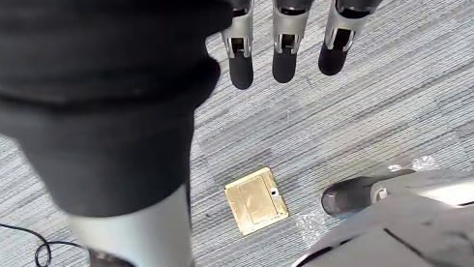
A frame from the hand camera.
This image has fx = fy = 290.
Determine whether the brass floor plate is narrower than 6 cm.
no
